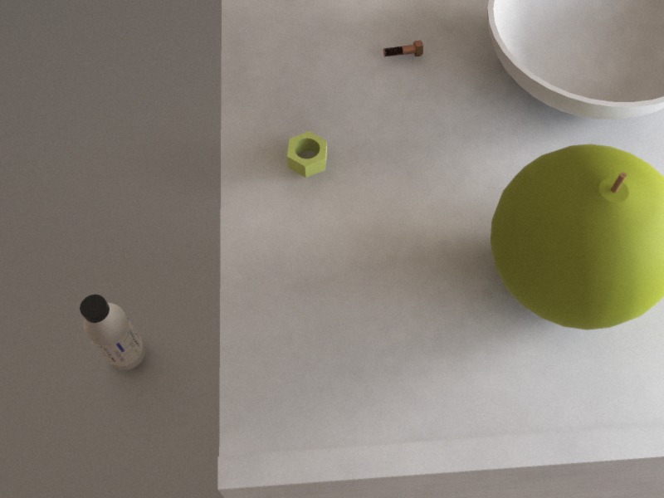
How far into the scene is the nut at 307,144, counting from the camera?
The nut at 307,144 lies at roughly 36.9cm from the camera.
Camera-to-spot at pixel 324,12 range?
The scene depth at the spot at pixel 324,12 is 42.2cm.
Going by depth from the camera, is the bottle at 112,333 the nearer one relative to the bolt at 405,50? (Y/N)
N
Work out which of the spot at pixel 662,74 and the spot at pixel 115,363 is closer to the camera.
Weighing the spot at pixel 662,74 against the spot at pixel 115,363 for camera distance, the nearer is the spot at pixel 662,74.
Which object lies further away from the lens, the spot at pixel 560,276 or the spot at pixel 336,129?
In this photo, of the spot at pixel 560,276 and the spot at pixel 336,129, the more distant one is the spot at pixel 336,129.
Quick one: depth of the spot at pixel 573,395?
The spot at pixel 573,395 has a depth from the camera of 31.0cm.
How long would a straight line from the spot at pixel 115,363 to the bolt at 405,50 be?
Measured in 3D, the distance from the spot at pixel 115,363 to the bolt at 405,50 is 65.0cm.
